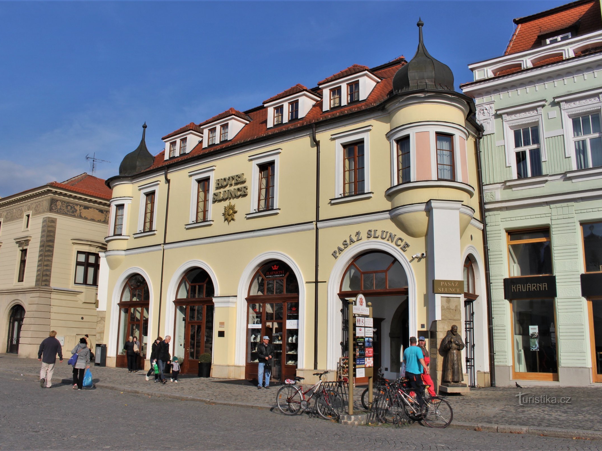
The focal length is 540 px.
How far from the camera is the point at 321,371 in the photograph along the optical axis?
18.0 metres

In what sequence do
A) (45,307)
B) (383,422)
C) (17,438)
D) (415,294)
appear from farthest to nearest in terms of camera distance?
1. (45,307)
2. (415,294)
3. (383,422)
4. (17,438)

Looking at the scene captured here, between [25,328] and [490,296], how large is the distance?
27670mm

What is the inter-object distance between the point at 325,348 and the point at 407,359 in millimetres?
6174

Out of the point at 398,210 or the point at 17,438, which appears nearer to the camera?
the point at 17,438

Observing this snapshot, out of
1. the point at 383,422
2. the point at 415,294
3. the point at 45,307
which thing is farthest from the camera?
the point at 45,307

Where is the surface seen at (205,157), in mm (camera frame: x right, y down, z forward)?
(-4237, -3016, 24042)

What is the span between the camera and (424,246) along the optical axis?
653 inches

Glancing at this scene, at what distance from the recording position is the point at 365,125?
1889cm

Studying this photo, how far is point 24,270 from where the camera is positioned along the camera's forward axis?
115ft

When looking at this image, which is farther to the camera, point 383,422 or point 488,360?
point 488,360

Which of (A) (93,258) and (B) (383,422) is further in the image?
(A) (93,258)

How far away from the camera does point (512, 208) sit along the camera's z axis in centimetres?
1874

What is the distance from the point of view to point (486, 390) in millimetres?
16644

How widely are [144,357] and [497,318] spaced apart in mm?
15274

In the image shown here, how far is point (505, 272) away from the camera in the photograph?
1864 cm

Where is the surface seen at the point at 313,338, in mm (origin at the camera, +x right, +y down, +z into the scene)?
(443, 3865, 18552)

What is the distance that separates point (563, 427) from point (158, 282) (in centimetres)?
1824

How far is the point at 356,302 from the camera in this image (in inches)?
473

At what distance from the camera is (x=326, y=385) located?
1212 centimetres

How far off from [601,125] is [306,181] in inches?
391

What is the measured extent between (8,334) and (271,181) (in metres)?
24.5

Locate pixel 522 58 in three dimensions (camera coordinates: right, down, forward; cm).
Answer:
(784, -591, 1924)
